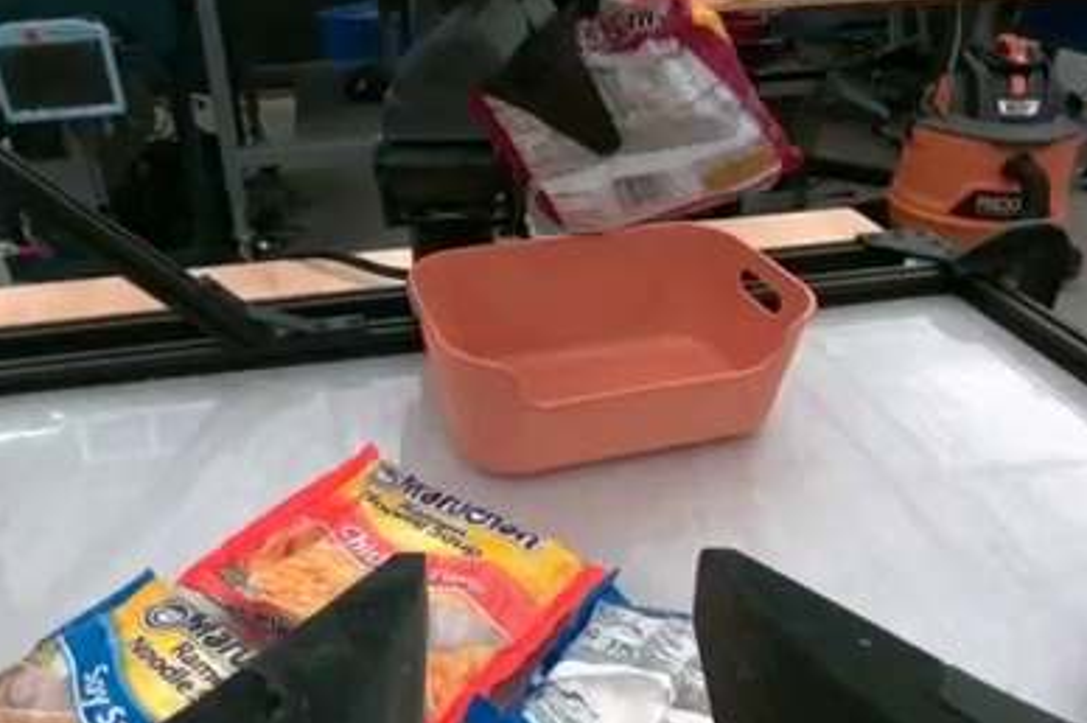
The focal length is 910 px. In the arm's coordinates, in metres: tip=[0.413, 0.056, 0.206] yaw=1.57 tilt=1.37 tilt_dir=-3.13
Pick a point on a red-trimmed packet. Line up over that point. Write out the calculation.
Red-trimmed packet: pixel (371, 514)
Where the gripper would land: below the image
Offset right in the image ~ -0.068 m
Offset up in the image ~ 0.238 m
Image right, in the arm's axes = (cos(yaw), sin(yaw)) = (cos(1.57), sin(1.57)) = (0.001, 1.000)
Image up, in the arm's axes = (-sin(yaw), cos(yaw)) = (-1.000, 0.001)
Move = offset right * image right + offset up * image up = -0.068 * (0.001, 1.000) + 0.238 * (-1.000, 0.001) = (-0.238, -0.068) m
Target = tip + move = (0.413, 0.056) + (-0.238, -0.068) = (0.175, -0.012) m
Length of the move = sqrt((-0.238)**2 + (-0.068)**2) = 0.248 m
Lined up before the move (within 0.02 m)? 0.248 >= 0.02, so no
